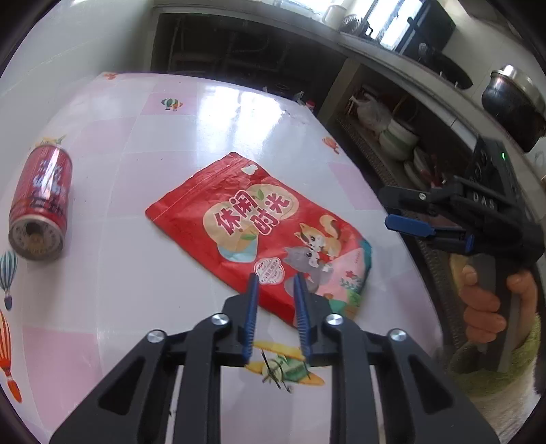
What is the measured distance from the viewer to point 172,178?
0.659ft

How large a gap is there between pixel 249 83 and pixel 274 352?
57.85 inches

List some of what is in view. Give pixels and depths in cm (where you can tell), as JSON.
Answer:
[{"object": "red snack bag", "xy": [259, 236], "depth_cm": 19.0}, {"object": "red can", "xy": [39, 202]}, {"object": "pink-checked table", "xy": [143, 143], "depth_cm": 21.4}]

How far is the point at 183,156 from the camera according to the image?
0.736ft

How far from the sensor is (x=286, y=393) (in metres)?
0.122

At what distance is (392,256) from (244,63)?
4.622ft

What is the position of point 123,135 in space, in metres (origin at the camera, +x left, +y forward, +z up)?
(0.204, 0.210, 0.127)

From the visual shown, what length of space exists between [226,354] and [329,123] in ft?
3.771

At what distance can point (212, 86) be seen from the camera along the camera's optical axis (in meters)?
0.373

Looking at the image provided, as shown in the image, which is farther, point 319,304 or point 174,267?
point 174,267

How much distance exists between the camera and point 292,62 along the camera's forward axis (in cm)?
104.8

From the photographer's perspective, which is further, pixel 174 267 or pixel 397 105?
pixel 397 105

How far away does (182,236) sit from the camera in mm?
168

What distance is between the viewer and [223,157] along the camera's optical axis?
0.798 ft

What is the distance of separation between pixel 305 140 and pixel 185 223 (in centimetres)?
26.2

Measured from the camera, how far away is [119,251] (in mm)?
140

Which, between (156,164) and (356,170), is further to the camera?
(356,170)

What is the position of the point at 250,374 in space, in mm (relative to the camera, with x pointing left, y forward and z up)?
(16, 124, -104)
